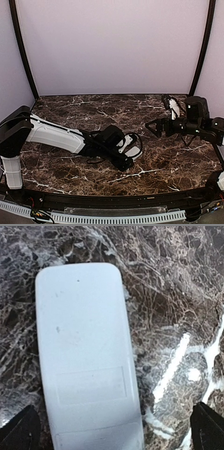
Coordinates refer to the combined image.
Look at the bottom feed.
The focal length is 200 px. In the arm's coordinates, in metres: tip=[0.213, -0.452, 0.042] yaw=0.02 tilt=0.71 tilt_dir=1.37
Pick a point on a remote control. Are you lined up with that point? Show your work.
Remote control: at (85, 356)
Going straight down, the gripper lands at: (112, 412)
Error right in the picture ≈ -0.015 m
Error up in the picture ≈ 0.031 m
Picture right, in the arm's axes = (cos(yaw), sin(yaw)) = (cos(0.02), sin(0.02)) = (1.000, 0.020)
Picture up, in the arm's axes = (-sin(yaw), cos(yaw)) = (-0.020, 1.000)
Move = error right · picture right + error up · picture up = -0.015 · (1.000, 0.020) + 0.031 · (-0.020, 1.000) = (-0.016, 0.031) m
Goal = tip + move = (0.213, -0.452) + (-0.016, 0.031) = (0.197, -0.421) m
Distance to move = √((-0.016)² + 0.031²) = 0.035 m
Lined up (within 0.02 m)? 0.035 ≥ 0.02, so no
